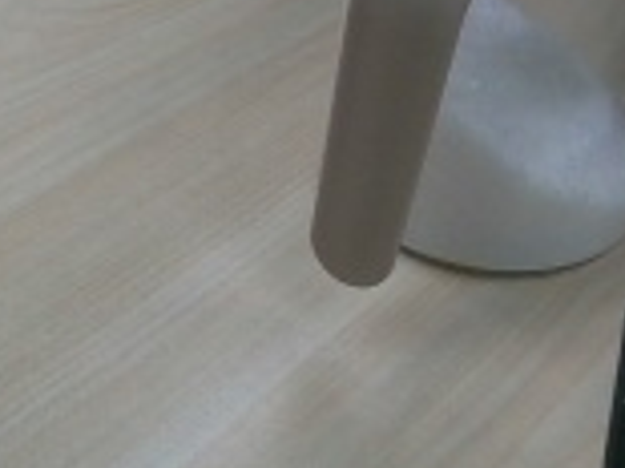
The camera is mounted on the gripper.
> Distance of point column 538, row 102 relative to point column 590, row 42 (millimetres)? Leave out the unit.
15
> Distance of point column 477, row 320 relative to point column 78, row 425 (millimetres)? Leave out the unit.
90
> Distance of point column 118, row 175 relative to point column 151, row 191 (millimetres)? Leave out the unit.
10
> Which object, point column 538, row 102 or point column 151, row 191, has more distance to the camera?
point column 151, row 191
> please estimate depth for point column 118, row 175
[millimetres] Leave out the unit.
221
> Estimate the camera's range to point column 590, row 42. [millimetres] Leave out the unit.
168
